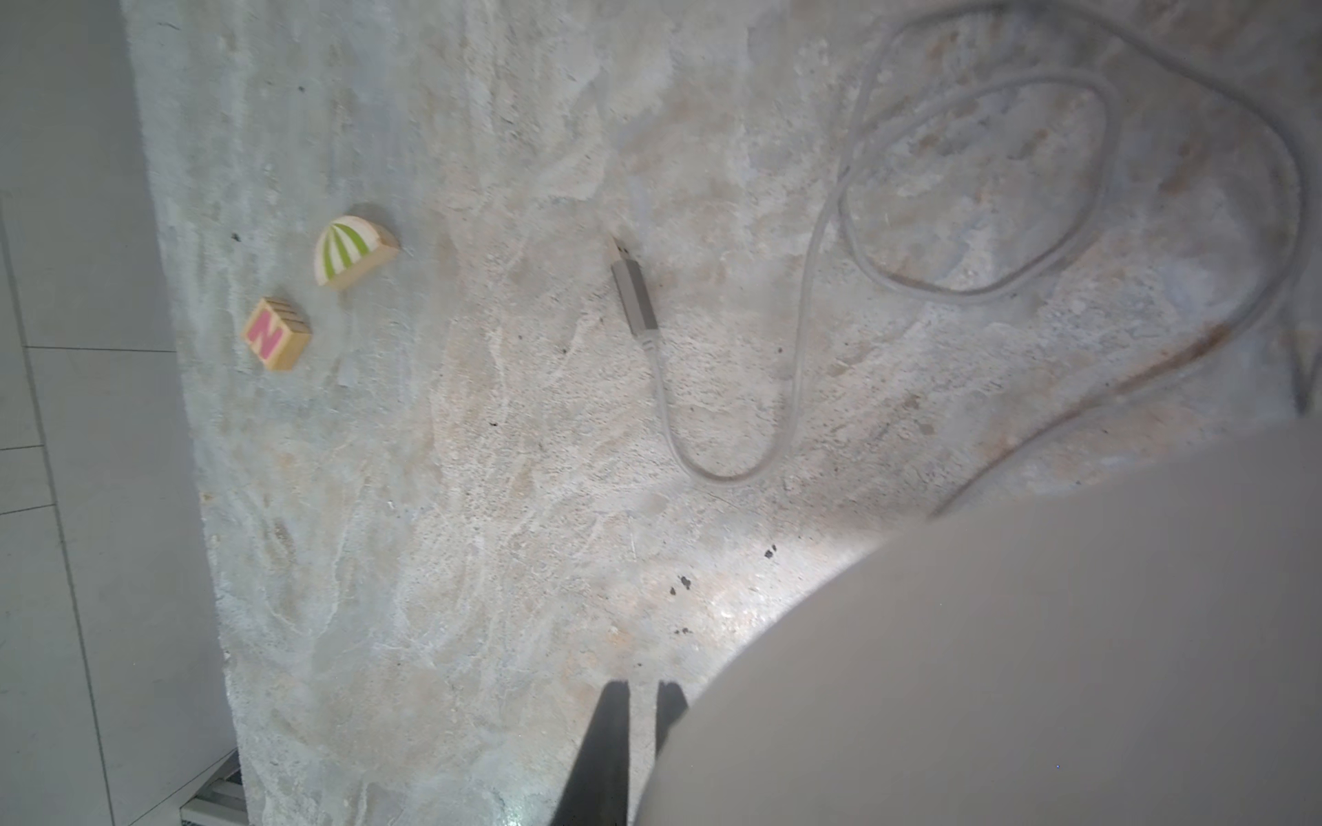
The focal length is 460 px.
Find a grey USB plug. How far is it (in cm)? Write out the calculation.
Position in the image: (626, 270)
Edge pixels: (616, 240), (646, 336)
Size in the image = √((646 − 616)² + (336 − 240)²) = 101 px
Actual size ≈ 4.9 cm
Distance from the camera = focal length × actual size / size in the image = 460 × 4.9 / 101 = 22.3 cm
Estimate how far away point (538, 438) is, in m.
0.257
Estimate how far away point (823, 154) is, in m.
0.202
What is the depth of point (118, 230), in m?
0.338
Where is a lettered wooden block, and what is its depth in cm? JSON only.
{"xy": [277, 334], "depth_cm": 27.7}
